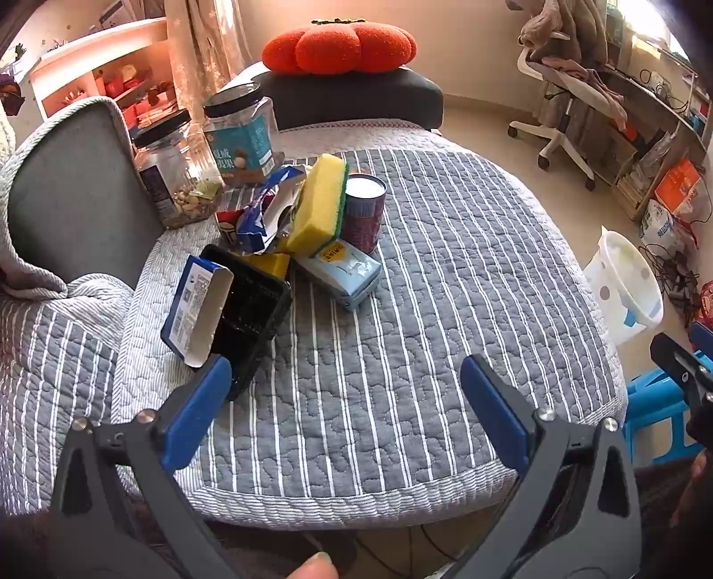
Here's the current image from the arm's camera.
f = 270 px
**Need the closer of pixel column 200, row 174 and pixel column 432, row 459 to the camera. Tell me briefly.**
That's pixel column 432, row 459.

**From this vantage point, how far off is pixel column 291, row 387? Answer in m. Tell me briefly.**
I'd say 0.24 meters.

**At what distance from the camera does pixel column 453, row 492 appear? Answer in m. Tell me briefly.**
Maybe 0.17 meters.

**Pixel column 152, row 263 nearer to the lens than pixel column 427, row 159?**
Yep.

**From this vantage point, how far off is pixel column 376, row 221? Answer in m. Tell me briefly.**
The depth is 0.29 meters.

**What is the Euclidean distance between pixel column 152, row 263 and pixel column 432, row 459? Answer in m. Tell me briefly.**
About 0.41 meters.

